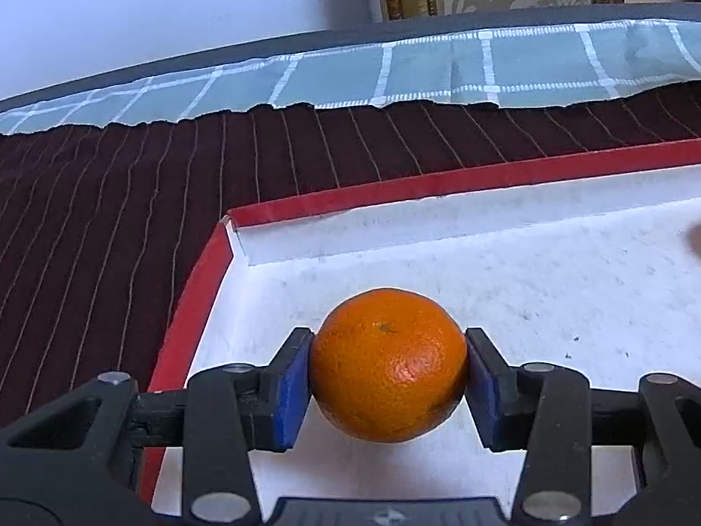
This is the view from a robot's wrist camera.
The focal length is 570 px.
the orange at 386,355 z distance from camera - 5 inches
